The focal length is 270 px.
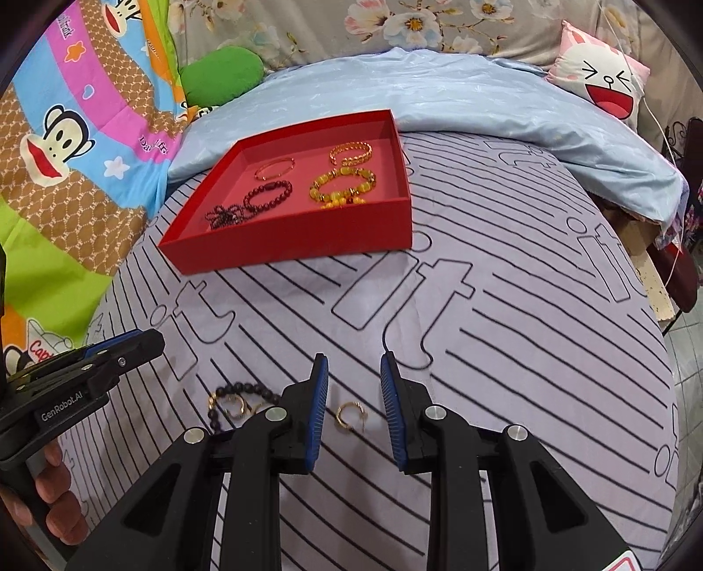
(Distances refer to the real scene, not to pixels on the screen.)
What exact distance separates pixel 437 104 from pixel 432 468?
1.553 ft

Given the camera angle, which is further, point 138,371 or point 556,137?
point 556,137

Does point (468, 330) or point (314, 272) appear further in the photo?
point (314, 272)

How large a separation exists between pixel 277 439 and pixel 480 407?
123 millimetres

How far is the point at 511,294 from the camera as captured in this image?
6.95 inches

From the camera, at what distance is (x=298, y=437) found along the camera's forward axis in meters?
0.071

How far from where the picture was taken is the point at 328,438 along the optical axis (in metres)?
0.148

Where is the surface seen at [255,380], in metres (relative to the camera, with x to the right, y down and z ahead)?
(-0.069, 0.060, 0.178)

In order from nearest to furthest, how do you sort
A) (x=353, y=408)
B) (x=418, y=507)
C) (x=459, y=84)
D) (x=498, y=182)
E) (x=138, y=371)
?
(x=418, y=507)
(x=353, y=408)
(x=138, y=371)
(x=498, y=182)
(x=459, y=84)

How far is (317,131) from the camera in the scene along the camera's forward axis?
34.4 centimetres

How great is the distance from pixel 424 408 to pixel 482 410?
0.083m

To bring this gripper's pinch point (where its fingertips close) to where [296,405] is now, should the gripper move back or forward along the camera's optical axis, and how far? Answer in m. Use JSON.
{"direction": "back", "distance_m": 0.043}

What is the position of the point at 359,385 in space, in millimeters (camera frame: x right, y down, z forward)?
(4, 56, 164)

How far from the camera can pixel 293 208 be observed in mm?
282

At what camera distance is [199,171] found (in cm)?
41.9

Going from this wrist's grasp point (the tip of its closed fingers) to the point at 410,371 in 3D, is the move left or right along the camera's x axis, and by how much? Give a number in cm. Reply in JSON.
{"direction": "right", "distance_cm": 3.5}

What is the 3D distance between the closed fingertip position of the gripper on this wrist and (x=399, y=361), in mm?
48

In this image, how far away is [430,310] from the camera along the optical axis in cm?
18.4

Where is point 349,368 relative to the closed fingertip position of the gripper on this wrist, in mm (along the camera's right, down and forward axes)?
(-3, 10, 42)

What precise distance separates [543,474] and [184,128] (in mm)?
836

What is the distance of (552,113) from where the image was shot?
0.331 meters

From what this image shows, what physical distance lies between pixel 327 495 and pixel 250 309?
0.500 ft

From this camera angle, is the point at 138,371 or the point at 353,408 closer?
the point at 353,408

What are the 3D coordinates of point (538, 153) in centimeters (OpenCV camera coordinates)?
(27.7, -21.2, 29.6)

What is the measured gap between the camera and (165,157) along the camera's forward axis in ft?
1.412

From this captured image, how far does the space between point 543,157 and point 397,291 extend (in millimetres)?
328

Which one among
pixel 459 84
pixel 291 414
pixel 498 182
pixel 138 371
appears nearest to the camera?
pixel 291 414
